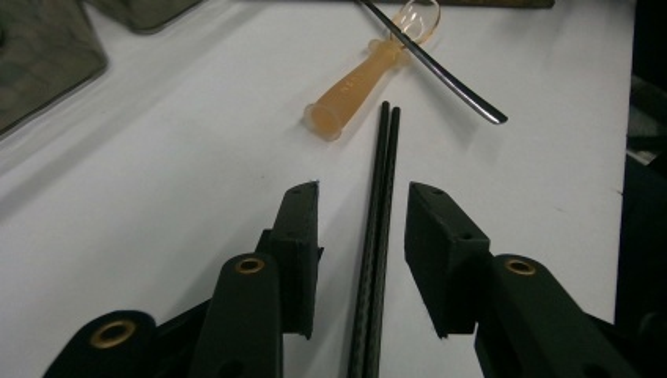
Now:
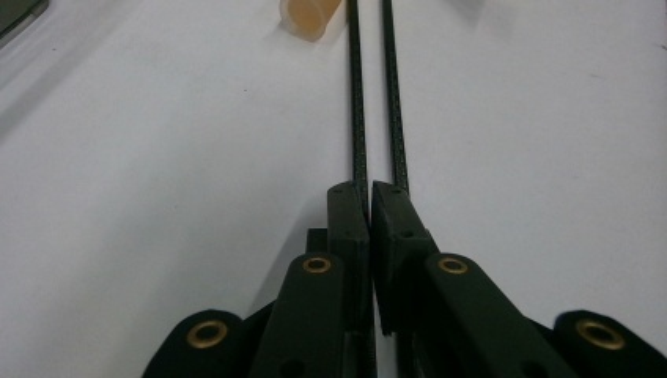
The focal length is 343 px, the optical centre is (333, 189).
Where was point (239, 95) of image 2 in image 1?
[256, 180]
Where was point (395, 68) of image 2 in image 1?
[394, 177]
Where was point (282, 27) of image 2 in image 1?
[303, 124]
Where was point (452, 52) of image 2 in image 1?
[444, 170]
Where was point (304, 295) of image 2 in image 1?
on the gripper
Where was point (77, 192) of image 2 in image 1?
[100, 250]
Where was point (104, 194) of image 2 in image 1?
[123, 256]
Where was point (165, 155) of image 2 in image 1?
[183, 227]
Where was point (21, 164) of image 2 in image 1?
[55, 215]
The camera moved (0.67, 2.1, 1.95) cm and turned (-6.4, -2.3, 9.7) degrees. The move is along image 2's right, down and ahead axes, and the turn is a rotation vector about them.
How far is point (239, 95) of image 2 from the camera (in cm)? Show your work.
In image 1: (256, 180)
Lens distortion: small
Without the rotation = (256, 180) rotated by (6.4, 2.3, -9.7) degrees = (266, 154)
Shift in y = 154 - 95 = 59 px
Pixels from centre = 154 - 189 = -35 px
Depth = (focal length * move down - pixels from centre * move ahead) / shift = (343 * 2.1 - (-35) * 1.95) / 59 = (720.3 - (-68.25)) / 59 = 788.55 / 59 = 13.4 cm
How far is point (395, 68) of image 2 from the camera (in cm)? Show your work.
In image 1: (394, 177)
Lens distortion: small
Without the rotation = (394, 177) rotated by (6.4, 2.3, -9.7) degrees = (403, 127)
Shift in y = 127 - 68 = 59 px
Pixels from centre = 127 - 189 = -62 px
Depth = (focal length * move down - pixels from centre * move ahead) / shift = (343 * 2.1 - (-62) * 1.95) / 59 = (720.3 - (-120.9)) / 59 = 841.2 / 59 = 14.3 cm
